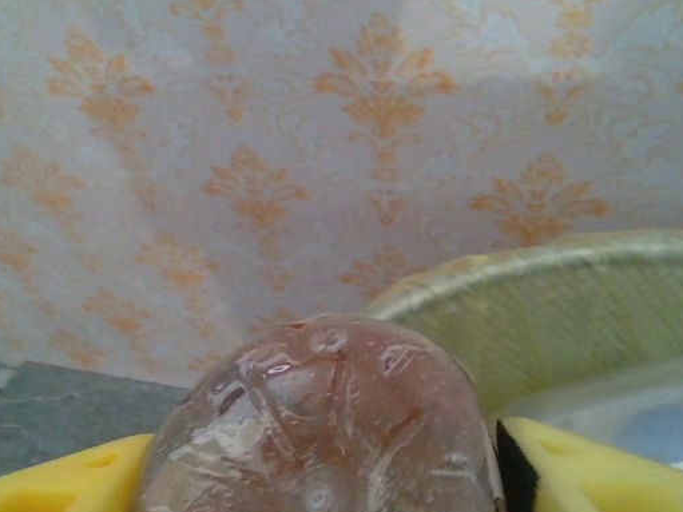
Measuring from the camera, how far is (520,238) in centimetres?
26.7

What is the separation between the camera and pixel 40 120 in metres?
0.279

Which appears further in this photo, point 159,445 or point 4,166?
point 4,166

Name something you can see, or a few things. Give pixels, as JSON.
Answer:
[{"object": "clear plastic bottle", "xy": [321, 456]}]

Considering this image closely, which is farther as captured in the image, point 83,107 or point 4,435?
point 4,435

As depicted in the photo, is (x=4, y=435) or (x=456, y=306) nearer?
(x=456, y=306)

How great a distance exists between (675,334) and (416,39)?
0.453ft

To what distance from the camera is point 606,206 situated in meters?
0.243

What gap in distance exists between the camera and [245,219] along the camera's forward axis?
29.9 cm

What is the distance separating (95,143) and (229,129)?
0.274 feet

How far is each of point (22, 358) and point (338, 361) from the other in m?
0.528

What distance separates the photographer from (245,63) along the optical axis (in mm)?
230

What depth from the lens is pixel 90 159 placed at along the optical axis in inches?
11.48

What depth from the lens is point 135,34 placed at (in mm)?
230

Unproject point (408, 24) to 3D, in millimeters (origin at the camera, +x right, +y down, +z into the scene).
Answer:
(26, -90, 204)

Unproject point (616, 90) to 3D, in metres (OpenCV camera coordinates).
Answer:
(0.106, -0.064, 0.206)

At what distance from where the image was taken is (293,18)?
8.31 inches

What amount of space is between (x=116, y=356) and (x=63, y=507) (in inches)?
16.41
